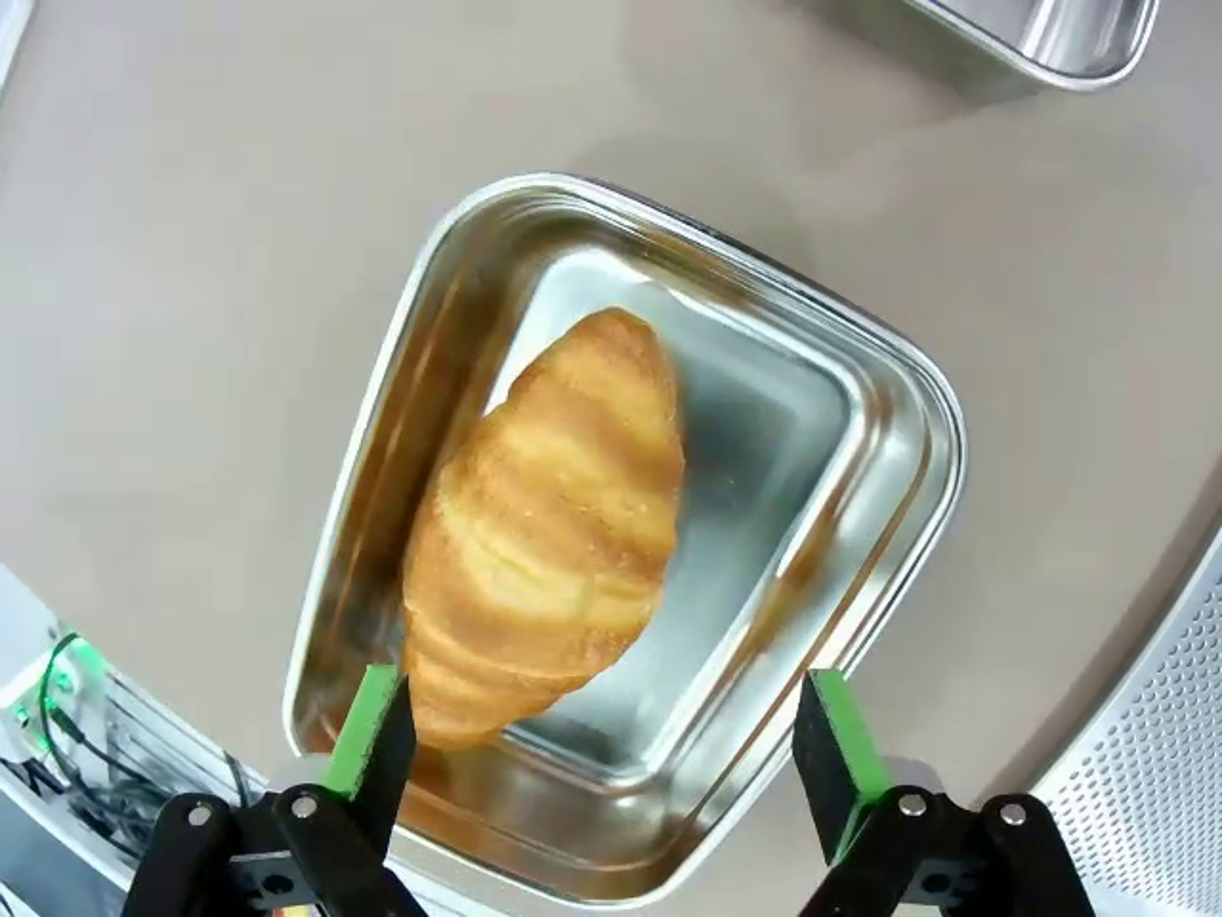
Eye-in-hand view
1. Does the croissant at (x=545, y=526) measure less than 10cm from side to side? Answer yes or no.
Yes.
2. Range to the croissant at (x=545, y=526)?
6.4in.
